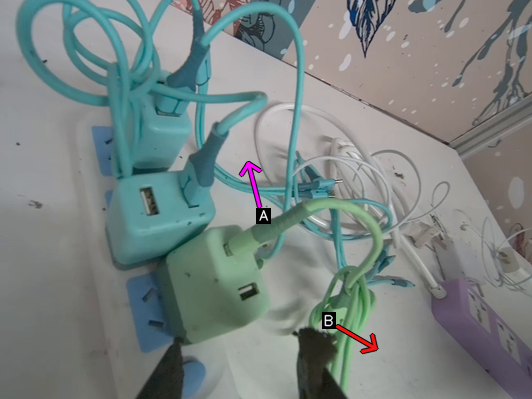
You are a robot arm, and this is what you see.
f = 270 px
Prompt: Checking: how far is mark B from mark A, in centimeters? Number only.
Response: 19.4

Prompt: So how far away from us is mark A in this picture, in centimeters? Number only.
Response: 26.5

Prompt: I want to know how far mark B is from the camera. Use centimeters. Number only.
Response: 25.3

